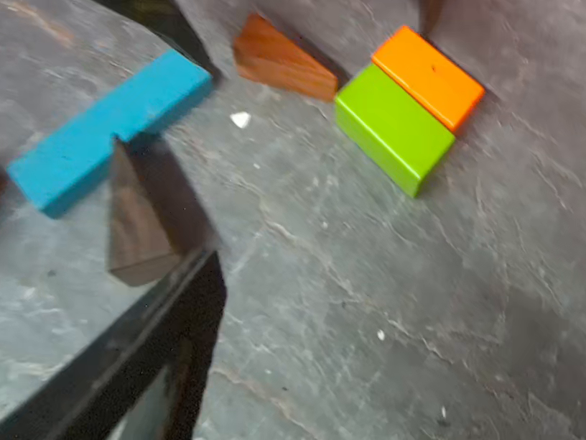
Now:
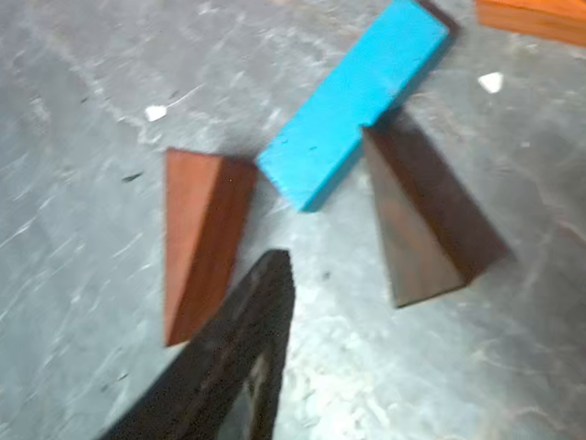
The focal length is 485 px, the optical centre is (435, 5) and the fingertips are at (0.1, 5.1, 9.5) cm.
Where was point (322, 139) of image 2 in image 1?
[76, 151]
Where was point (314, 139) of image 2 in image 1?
[68, 150]
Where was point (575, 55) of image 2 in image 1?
[309, 103]
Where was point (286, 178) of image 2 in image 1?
[32, 182]
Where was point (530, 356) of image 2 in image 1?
[224, 328]
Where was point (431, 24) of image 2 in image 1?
[197, 70]
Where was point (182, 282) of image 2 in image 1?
out of view
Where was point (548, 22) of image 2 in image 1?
[289, 74]
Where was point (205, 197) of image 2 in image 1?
out of view
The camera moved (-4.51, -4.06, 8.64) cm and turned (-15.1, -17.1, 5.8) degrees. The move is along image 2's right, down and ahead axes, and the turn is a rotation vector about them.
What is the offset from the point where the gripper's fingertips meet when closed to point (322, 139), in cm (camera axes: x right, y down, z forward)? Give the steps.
In image 1: (76, 151)
Lens distortion: small
With the camera's turn undone = (76, 151) rotated by (15.1, 17.1, -5.8) degrees = (282, 30)
Parallax in y = 30 - 139 = -109 px
Pixels from centre = 30 - 5 = 25 px
Depth = (focal length * move down - pixels from centre * move ahead) / parallax = (485 * (-4.06) - 25 * 8.64) / (-109) = (-1969.1 - 216) / (-109) = -2185.1 / (-109) = 20.0 cm
Right of the camera ~ -4.7 cm
Down from the camera ~ 5.2 cm
From the fingertips = (right, down, depth) - fingertips = (-4.7, 5.2, 20.0) - (0.1, 5.1, 9.5) = (-4.8, 0.1, 10.5) cm
Is that point where the fingertips would close? no
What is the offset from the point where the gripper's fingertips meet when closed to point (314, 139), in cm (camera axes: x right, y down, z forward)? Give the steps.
In image 1: (68, 150)
Lens distortion: small
With the camera's turn undone = (68, 150) rotated by (15.1, 17.1, -5.8) degrees = (276, 29)
Parallax in y = 29 - 139 = -110 px
Pixels from centre = 29 - 5 = 24 px
Depth = (focal length * move down - pixels from centre * move ahead) / parallax = (485 * (-4.06) - 24 * 8.64) / (-110) = (-1969.1 - 207.36) / (-110) = -2176.46 / (-110) = 19.8 cm
Right of the camera ~ -4.9 cm
Down from the camera ~ 5.1 cm
From the fingertips = (right, down, depth) - fingertips = (-4.9, 5.1, 19.8) - (0.1, 5.1, 9.5) = (-5.0, 0.0, 10.3) cm
Is that point where the fingertips would close? no
